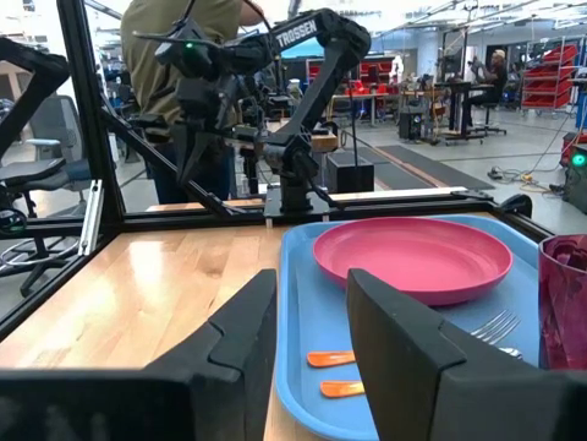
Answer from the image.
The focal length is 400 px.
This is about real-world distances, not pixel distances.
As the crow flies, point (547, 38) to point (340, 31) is 201 in.
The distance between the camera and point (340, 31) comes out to 28 in.
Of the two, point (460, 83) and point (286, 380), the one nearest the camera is point (286, 380).
